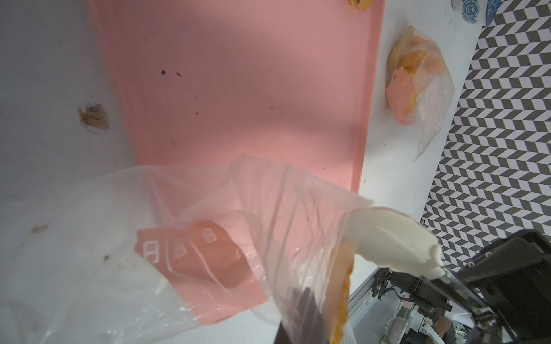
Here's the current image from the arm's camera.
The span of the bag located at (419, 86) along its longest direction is 12cm.
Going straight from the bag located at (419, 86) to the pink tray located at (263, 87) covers 19cm.
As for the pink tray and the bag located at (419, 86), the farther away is the bag.
